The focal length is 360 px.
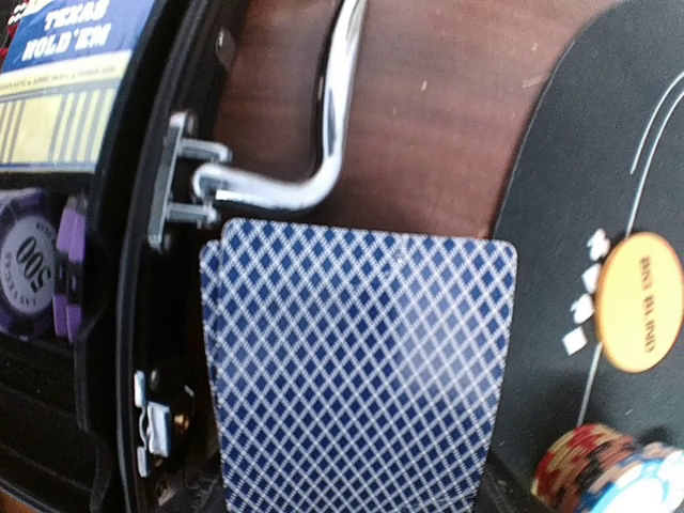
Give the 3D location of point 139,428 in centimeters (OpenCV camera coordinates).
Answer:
(-4.8, 3.6, 6.6)

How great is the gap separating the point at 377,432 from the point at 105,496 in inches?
2.71

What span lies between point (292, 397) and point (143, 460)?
4.2cm

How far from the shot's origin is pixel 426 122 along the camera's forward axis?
0.102m

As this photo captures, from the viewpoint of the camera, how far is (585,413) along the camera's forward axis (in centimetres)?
10.0

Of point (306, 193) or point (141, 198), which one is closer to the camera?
point (141, 198)

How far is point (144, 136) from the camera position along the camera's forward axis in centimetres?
6.6

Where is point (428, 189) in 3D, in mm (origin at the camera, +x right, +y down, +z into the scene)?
(22, -22, 102)

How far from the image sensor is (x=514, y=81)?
0.341ft

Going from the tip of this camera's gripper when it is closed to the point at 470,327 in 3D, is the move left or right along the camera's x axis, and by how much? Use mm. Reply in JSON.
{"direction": "right", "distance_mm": 23}

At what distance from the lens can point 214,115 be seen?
96 mm

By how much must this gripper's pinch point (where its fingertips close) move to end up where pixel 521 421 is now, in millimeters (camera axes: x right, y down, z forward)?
(53, -3, 5)

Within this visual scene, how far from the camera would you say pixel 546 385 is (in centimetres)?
9.9

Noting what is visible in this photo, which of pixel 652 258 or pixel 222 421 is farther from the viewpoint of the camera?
pixel 652 258

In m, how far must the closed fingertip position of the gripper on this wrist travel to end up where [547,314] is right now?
0.071

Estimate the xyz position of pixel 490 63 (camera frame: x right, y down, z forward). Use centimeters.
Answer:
(4.7, -7.0, 10.4)

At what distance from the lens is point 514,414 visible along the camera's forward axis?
3.88 inches

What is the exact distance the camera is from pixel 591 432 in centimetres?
9.3

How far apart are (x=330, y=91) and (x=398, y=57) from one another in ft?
0.100

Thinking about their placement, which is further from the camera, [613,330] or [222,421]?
[613,330]

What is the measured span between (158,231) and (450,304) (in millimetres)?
62

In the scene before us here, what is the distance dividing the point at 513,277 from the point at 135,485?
0.099 meters

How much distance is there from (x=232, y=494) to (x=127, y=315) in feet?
0.146

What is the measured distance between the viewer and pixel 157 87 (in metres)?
0.066

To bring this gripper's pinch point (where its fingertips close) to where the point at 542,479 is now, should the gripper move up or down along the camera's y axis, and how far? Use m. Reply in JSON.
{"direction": "down", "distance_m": 0.017}
